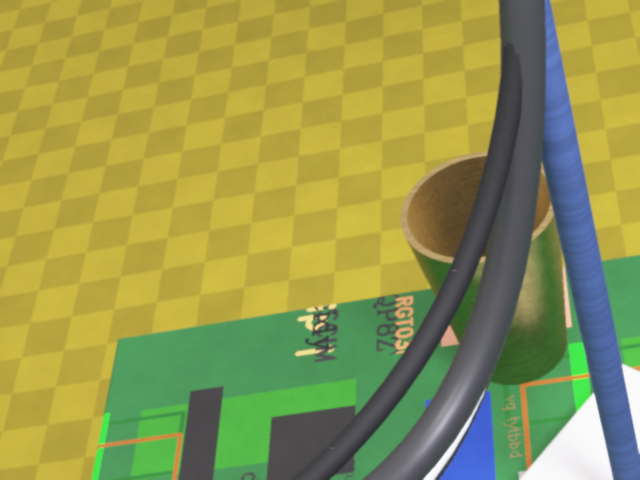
I need to know: is point (351, 312) nearer the camera than point (578, 452) is? Write 1 for yes and 0 for no. 0
How far does point (625, 454) lie from the point of view of this shot? 525mm
What's the camera's distance to point (565, 92)? 409mm
Work out how far point (589, 407) is from the camera's viewpoint. 601mm
Camera-to-point (583, 268) range? 456mm
Less than 900mm from the camera: is that where point (543, 454) is? Write 1 for yes and 0 for no. 1
